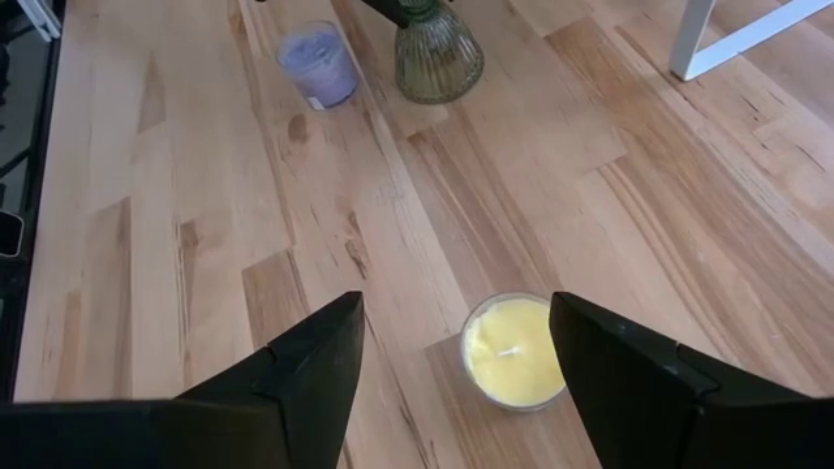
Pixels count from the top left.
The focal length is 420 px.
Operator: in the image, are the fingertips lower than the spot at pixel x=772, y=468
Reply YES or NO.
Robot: NO.
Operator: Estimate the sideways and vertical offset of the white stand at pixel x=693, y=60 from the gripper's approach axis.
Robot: It's 16.0 cm right and 6.7 cm up.
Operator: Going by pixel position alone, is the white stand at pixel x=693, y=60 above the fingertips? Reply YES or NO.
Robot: YES.
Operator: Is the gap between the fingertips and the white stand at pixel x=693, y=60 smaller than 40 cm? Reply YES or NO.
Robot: YES
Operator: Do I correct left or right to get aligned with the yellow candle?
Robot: Right, that's it.
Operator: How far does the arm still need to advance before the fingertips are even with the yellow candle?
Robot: 6.4 cm or so.
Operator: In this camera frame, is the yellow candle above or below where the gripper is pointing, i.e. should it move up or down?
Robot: Direction: down.
